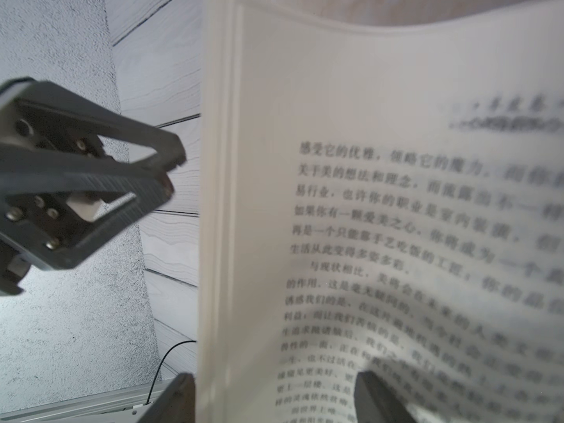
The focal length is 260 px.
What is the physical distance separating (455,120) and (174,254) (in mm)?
568

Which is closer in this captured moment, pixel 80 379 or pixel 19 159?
pixel 19 159

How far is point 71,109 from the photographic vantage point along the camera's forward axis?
4.87 inches

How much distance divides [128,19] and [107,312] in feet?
1.86

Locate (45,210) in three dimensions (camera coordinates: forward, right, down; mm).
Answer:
(119, -111, 0)

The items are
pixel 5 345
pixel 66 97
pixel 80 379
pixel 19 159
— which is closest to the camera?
pixel 19 159

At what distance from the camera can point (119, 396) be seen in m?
0.61

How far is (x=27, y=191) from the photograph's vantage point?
10.6 centimetres

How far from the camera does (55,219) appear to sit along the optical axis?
12.3 centimetres

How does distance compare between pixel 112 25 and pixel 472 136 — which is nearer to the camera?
pixel 472 136

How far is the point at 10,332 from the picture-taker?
50.9 cm

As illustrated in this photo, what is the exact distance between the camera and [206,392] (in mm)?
92

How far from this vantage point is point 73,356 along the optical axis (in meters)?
0.57

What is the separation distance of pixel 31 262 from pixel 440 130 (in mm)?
183

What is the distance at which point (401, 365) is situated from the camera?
10.0cm

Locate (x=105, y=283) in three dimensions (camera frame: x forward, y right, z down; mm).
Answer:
(548, -379, 146)

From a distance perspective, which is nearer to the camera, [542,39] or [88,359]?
[542,39]

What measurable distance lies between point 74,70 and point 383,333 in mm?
714

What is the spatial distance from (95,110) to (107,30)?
22.60 inches

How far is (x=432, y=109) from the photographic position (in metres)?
0.07

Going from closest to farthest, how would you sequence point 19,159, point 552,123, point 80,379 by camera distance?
1. point 552,123
2. point 19,159
3. point 80,379

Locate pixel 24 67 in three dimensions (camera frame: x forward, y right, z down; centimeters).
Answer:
(51.2, -50.8, -26.4)

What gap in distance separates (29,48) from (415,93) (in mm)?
733
